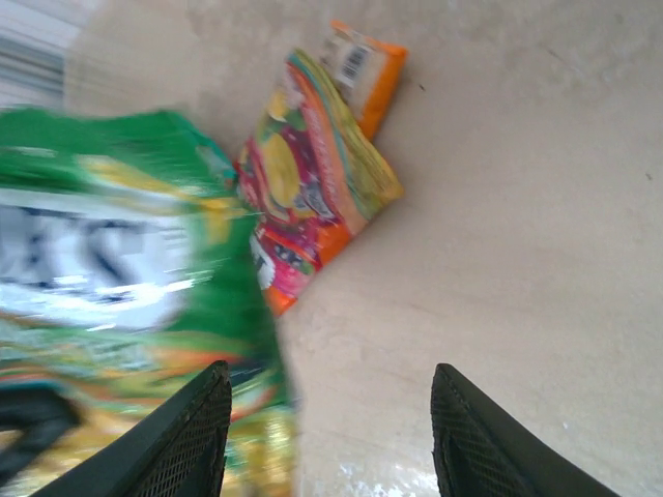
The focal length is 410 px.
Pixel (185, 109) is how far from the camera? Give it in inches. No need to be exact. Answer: It's 17 in away.
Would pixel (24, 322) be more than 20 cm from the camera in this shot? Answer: nope
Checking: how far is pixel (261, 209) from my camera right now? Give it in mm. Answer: Somewhere near 290 mm.
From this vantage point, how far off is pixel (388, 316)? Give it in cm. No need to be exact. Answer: It's 25 cm away.
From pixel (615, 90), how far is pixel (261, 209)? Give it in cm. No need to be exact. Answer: They're about 21 cm apart.
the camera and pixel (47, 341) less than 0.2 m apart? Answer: yep
